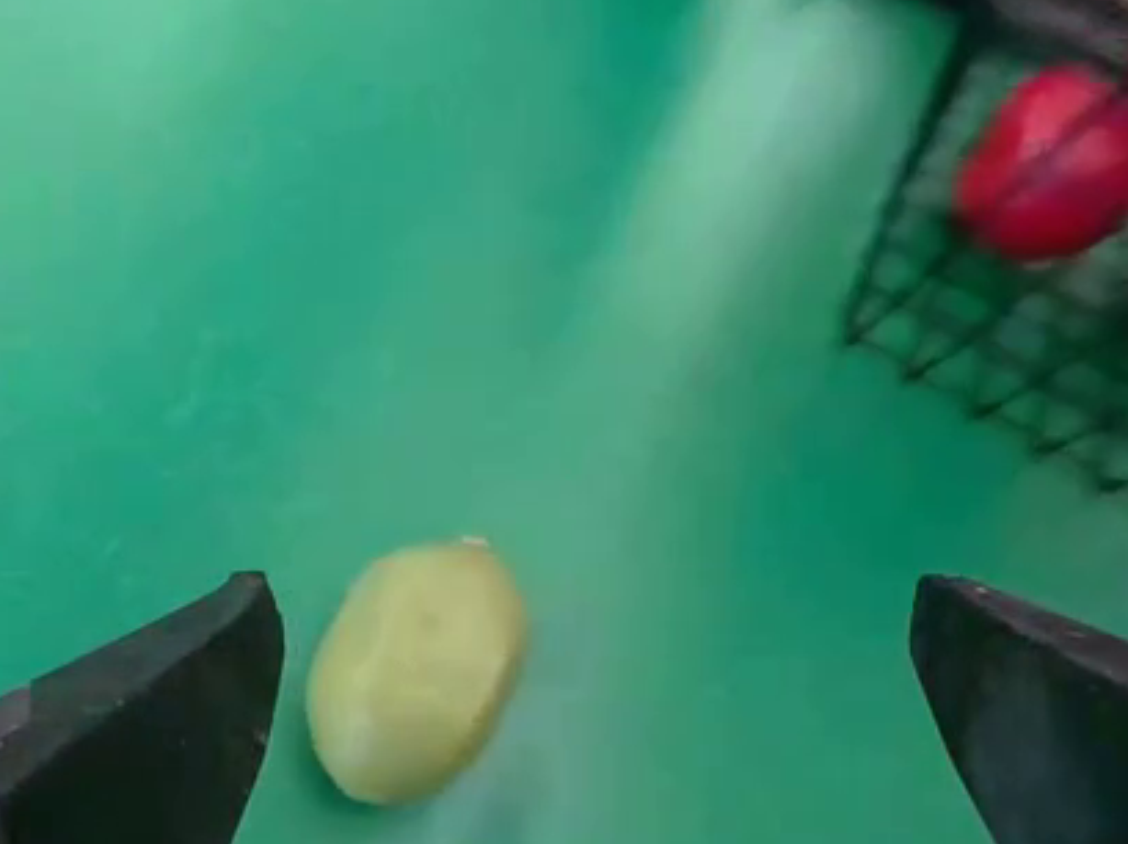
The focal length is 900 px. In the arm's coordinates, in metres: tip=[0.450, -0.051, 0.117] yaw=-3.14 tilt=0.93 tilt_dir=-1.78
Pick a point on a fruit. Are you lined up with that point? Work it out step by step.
Fruit: pixel (417, 668)
Going straight down, the gripper lands at: (464, 761)
Error right in the image ≈ -0.012 m
Error up in the image ≈ 0.015 m
Image right, in the arm's axes = (cos(yaw), sin(yaw)) = (cos(-3.14), sin(-3.14)) = (-1.000, -0.002)
Image up, in the arm's axes = (-sin(yaw), cos(yaw)) = (0.002, -1.000)
Move = error right · image right + error up · image up = -0.012 · (-1.000, -0.002) + 0.015 · (0.002, -1.000) = (0.012, -0.015) m
Target = tip + move = (0.450, -0.051) + (0.012, -0.015) = (0.462, -0.066) m
Distance to move = √(0.012² + (-0.015)²) = 0.019 m
Lined up (within 0.02 m)? 0.019 < 0.02, so yes
